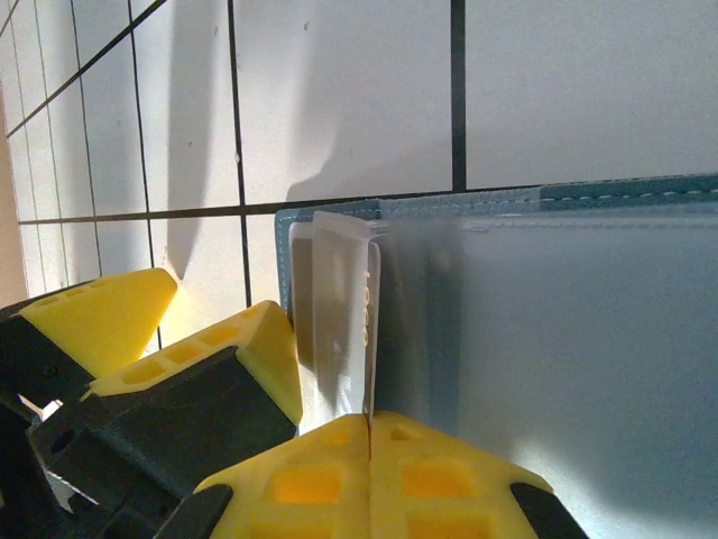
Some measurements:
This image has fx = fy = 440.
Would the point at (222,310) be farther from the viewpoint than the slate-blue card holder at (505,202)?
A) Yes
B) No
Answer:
A) Yes
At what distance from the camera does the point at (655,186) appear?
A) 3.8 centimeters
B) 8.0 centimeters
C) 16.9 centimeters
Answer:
B) 8.0 centimeters
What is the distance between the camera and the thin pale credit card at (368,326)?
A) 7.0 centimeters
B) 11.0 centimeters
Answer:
B) 11.0 centimeters
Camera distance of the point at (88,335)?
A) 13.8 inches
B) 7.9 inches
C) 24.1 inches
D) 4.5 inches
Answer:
B) 7.9 inches
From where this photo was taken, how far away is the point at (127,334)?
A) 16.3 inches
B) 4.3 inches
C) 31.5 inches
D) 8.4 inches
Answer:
D) 8.4 inches
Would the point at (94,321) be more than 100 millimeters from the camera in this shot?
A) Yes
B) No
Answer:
A) Yes
